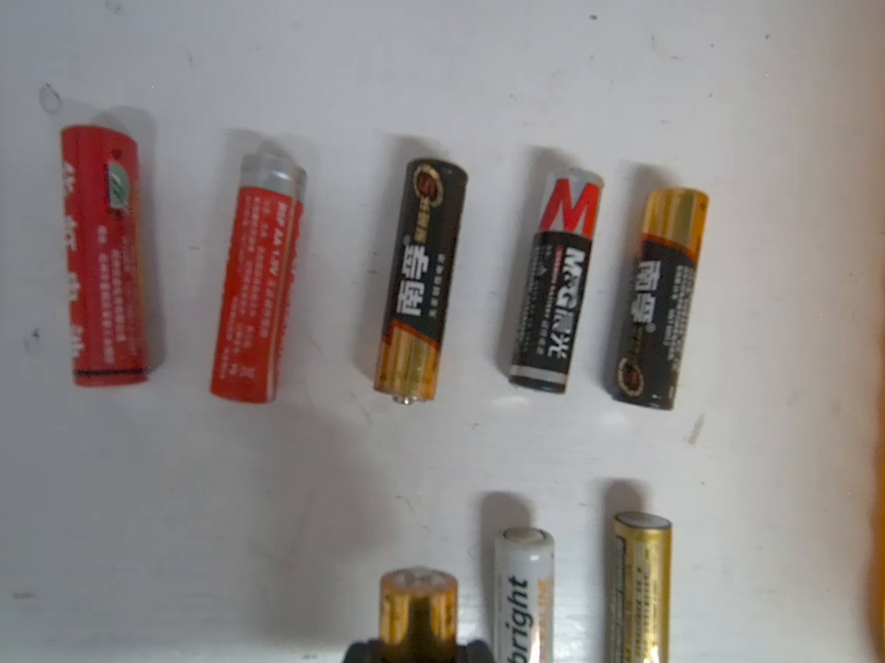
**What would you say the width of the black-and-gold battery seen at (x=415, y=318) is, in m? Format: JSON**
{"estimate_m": 0.012}

